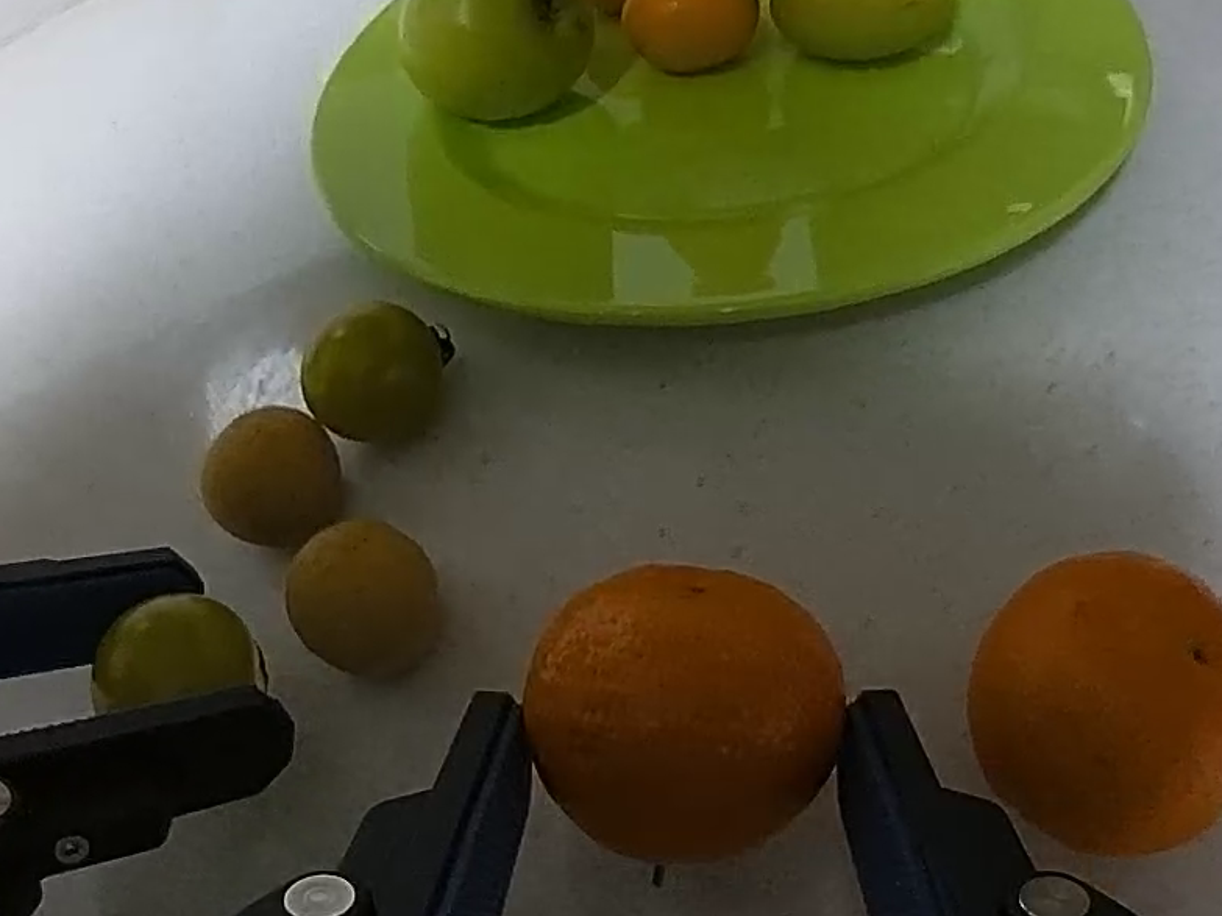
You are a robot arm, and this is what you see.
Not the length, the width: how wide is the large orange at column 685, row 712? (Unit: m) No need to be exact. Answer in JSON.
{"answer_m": 0.04}
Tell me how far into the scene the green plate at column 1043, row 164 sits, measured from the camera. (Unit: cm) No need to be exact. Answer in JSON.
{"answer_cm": 19}
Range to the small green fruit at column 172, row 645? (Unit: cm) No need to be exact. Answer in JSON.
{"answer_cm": 13}
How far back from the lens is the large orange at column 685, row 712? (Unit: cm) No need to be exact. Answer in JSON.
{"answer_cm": 11}
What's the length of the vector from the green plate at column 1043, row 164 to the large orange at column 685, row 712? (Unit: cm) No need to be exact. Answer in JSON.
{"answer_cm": 14}
